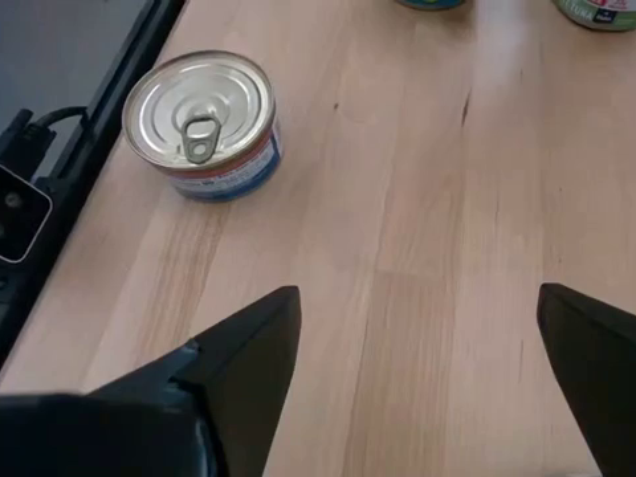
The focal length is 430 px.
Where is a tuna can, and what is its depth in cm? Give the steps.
Pixel: (199, 118)
Edges: (135, 151), (275, 104)
Span in pixels = √((275 − 135)² + (151 − 104)²) = 148 px
True span ≈ 8.0 cm
Distance from the camera = focal length × true span / span in pixels = 430 × 8.0 / 148 = 23.2 cm
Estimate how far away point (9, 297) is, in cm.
23.7
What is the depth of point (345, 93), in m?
0.307
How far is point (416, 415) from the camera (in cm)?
21.6
